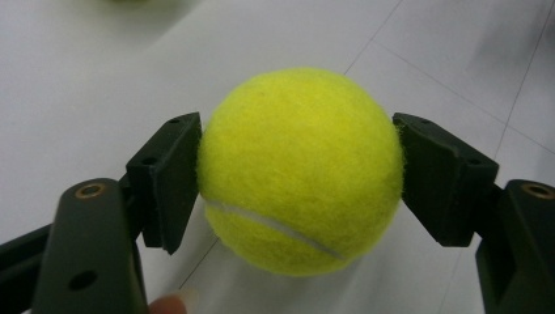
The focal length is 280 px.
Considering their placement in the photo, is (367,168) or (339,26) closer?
(367,168)

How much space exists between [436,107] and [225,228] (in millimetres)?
137

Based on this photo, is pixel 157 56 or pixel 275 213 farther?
pixel 157 56

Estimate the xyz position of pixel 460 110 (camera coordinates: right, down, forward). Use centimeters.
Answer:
(10.5, -2.6, 16.1)

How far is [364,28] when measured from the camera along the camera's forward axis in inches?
6.91

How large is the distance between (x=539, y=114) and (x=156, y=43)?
22.4 cm

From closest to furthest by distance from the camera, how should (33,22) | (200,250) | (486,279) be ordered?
(486,279), (200,250), (33,22)

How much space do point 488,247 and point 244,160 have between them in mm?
67

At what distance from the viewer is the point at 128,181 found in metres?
0.074

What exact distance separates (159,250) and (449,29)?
0.712ft

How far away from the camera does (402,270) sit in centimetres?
11.9

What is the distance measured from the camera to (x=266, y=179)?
0.254 feet

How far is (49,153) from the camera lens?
11.5 cm

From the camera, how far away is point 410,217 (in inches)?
5.10

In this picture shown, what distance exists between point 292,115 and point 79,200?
5.8 cm

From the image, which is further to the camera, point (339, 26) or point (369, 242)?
point (339, 26)

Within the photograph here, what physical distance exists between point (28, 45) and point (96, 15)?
0.113ft

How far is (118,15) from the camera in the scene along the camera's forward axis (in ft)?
0.489

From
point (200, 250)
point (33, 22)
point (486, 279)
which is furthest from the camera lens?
point (33, 22)

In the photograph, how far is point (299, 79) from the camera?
0.090 m

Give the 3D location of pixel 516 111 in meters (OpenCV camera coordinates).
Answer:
(0.143, -0.027, 0.167)

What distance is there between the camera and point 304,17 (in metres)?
0.170

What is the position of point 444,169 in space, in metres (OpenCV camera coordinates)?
(0.048, 0.004, 0.080)
